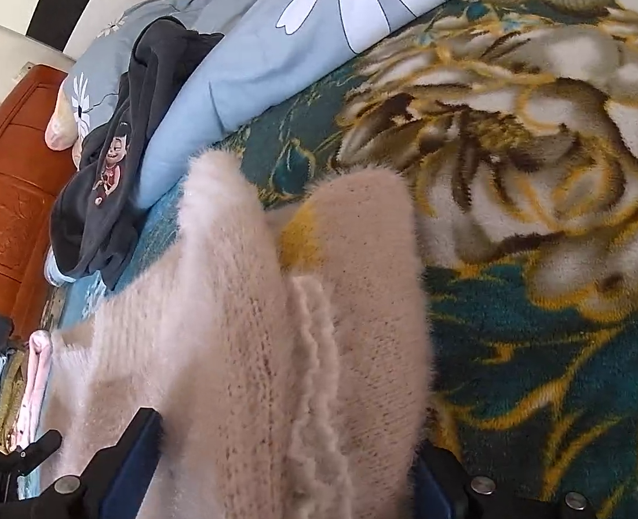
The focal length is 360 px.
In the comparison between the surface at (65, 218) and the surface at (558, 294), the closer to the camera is the surface at (558, 294).
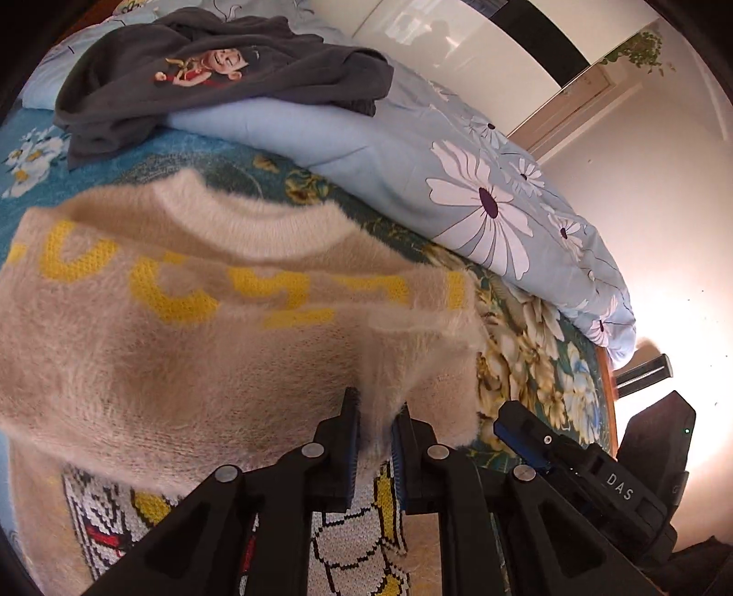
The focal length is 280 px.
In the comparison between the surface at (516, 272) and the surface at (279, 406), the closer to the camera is the surface at (279, 406).
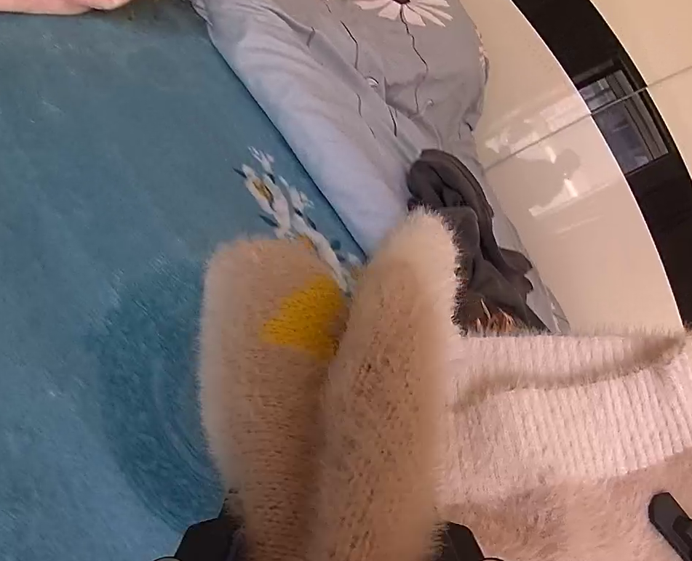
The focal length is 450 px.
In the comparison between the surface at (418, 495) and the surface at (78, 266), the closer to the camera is the surface at (418, 495).
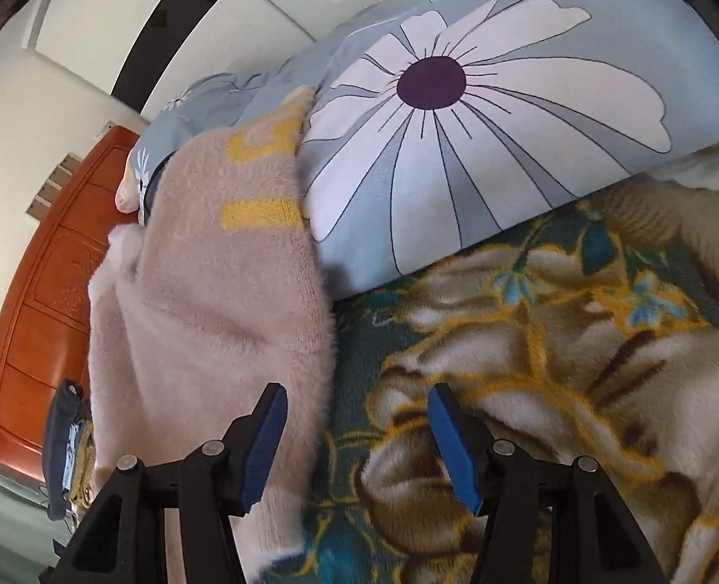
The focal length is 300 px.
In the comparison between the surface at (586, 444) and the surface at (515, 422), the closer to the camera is the surface at (586, 444).
